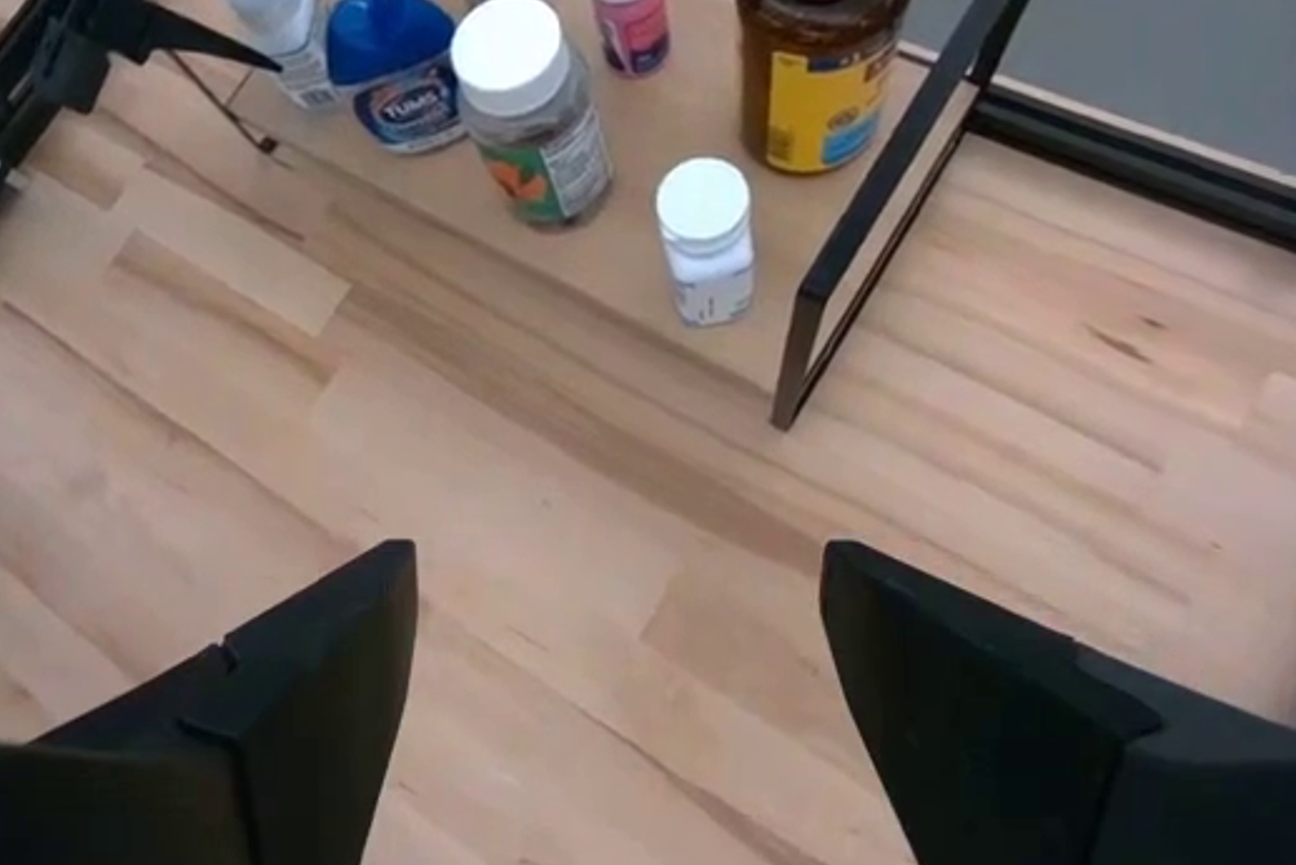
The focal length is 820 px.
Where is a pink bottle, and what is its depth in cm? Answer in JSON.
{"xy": [640, 36], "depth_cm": 43.2}
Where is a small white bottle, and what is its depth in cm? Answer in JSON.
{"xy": [700, 201], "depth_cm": 34.5}
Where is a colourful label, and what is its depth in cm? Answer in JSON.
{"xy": [823, 86], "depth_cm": 35.4}
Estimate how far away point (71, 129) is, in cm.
62.0
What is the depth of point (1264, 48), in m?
1.250
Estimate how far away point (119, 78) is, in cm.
62.2
